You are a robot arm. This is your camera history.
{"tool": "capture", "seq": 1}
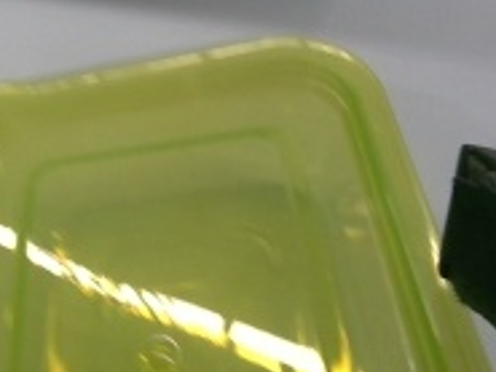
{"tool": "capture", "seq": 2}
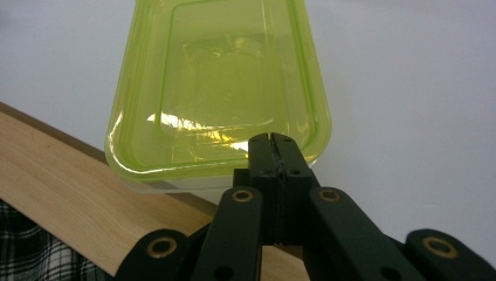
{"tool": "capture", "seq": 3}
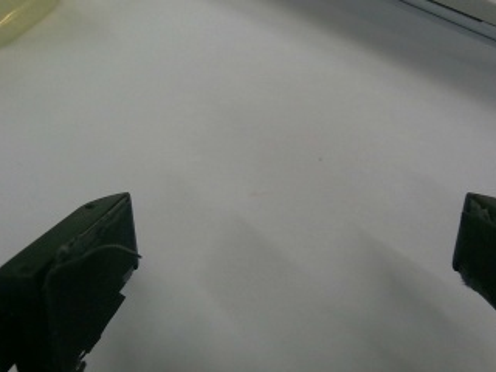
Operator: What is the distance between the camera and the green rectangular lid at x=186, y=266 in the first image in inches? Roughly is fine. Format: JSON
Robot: {"result_in": 7}
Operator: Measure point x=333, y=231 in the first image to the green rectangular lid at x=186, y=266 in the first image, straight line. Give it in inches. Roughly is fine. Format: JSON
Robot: {"result_in": 2}
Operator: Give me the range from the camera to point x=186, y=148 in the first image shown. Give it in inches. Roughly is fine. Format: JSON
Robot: {"result_in": 8}
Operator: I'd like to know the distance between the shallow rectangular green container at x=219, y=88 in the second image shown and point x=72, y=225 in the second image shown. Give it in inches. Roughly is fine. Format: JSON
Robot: {"result_in": 5}
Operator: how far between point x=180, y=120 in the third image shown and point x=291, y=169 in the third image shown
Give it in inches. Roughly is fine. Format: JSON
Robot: {"result_in": 2}
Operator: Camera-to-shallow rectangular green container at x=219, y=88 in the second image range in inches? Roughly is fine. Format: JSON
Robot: {"result_in": 8}
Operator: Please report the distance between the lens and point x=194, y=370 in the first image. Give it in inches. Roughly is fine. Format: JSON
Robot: {"result_in": 6}
